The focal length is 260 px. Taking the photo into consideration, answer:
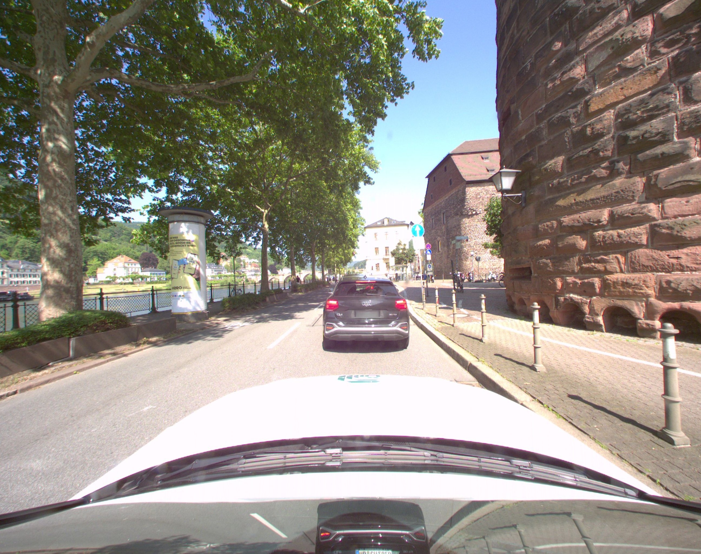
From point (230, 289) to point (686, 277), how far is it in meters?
22.1

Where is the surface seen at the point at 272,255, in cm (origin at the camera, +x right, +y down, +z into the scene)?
(-1216, -284, 3840)

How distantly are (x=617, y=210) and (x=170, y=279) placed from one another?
1297cm

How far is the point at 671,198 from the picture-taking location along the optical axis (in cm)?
425

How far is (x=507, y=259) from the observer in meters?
7.71

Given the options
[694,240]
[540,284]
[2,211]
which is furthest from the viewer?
[2,211]

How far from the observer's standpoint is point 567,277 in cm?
555

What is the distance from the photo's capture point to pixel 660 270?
438 centimetres

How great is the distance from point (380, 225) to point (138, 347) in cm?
6507

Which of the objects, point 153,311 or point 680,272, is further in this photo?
point 153,311

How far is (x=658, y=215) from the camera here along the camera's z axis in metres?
4.37

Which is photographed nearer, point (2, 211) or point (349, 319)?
point (349, 319)

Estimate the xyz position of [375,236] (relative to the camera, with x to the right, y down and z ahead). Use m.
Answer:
(5.32, -10.20, 69.38)

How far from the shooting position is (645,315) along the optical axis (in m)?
4.54

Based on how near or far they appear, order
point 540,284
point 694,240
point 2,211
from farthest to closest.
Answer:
point 2,211 > point 540,284 > point 694,240

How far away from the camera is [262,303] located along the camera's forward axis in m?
16.8

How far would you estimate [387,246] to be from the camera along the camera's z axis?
68576 millimetres

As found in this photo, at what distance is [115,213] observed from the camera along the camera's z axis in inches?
485

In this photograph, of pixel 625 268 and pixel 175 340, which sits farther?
pixel 175 340

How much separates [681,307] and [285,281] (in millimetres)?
34341

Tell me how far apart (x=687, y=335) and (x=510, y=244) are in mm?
3736

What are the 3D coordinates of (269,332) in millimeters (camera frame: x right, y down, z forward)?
(-2421, 1583, 7416)

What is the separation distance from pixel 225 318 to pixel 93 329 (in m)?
5.19
